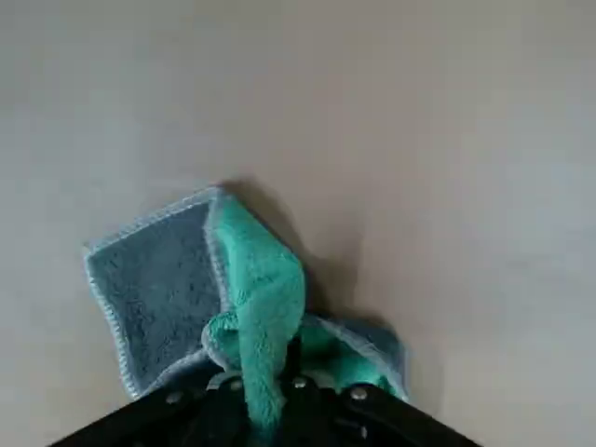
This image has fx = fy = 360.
please estimate depth for pixel (x=318, y=22)
1. 4.6 in
2. 9.3 in
3. 2.3 in
1

Could you check which is nearer to the camera, pixel (x=279, y=20) or pixel (x=120, y=382)?
1. pixel (x=120, y=382)
2. pixel (x=279, y=20)
2

Give the depth of pixel (x=381, y=220) relative to the camera.
1. 3.6 in
2. 5.3 in
2

From pixel (x=318, y=22), how far is pixel (x=278, y=174)?
1. 2.1 in
2. 1.0 in
1

